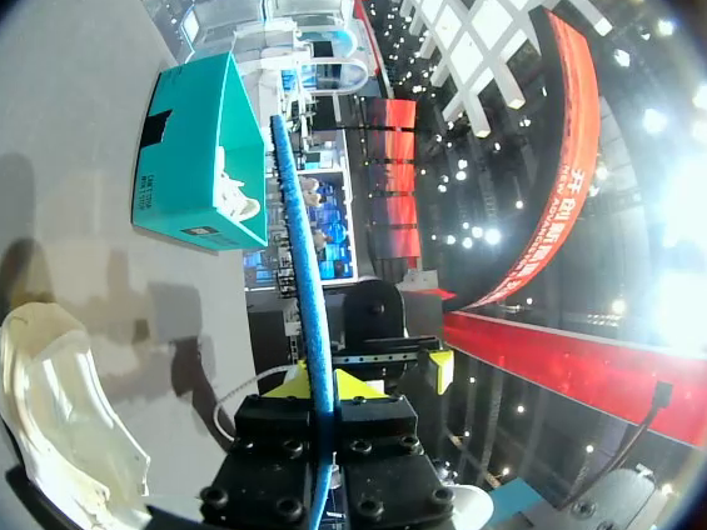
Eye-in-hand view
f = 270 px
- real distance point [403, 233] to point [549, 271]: 3.8 m.
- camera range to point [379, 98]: 6.2 m.
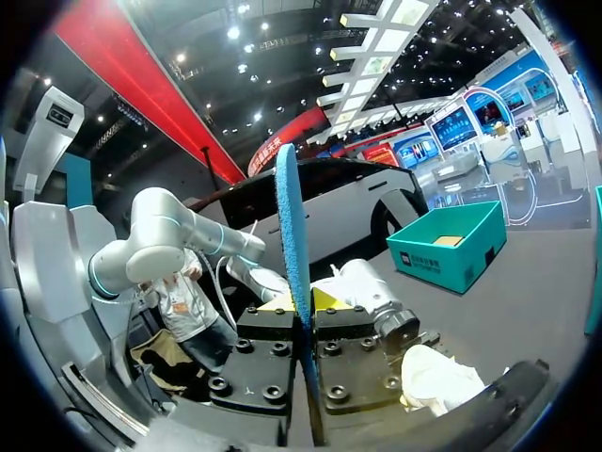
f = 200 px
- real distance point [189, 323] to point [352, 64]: 7.8 m.
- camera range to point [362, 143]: 7.2 m.
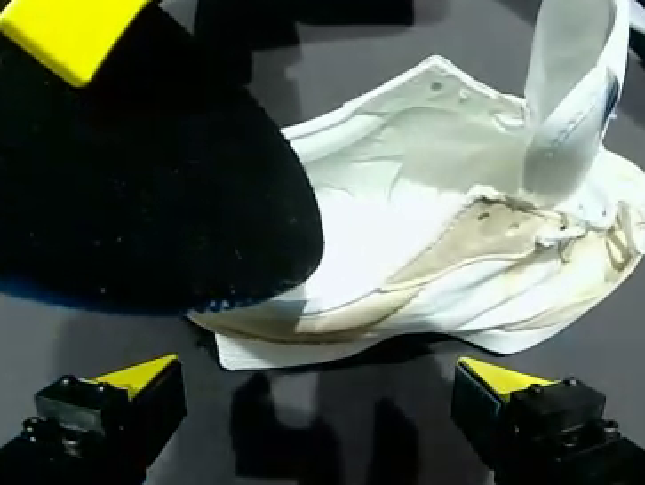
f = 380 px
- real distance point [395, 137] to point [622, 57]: 0.1 m.
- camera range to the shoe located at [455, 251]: 0.1 m.
